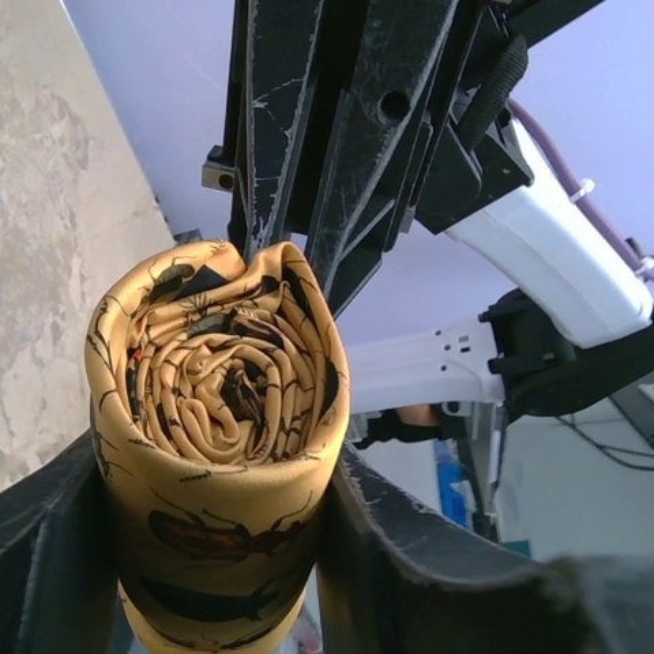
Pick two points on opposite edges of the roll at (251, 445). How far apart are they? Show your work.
True span ~ 4.3 cm
Edges: (96, 459), (343, 437)
Apparent span = sqrt((343 - 96)**2 + (459 - 437)**2) = 248 px
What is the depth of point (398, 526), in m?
0.084
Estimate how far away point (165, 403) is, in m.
0.112
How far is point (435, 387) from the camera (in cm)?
47.7
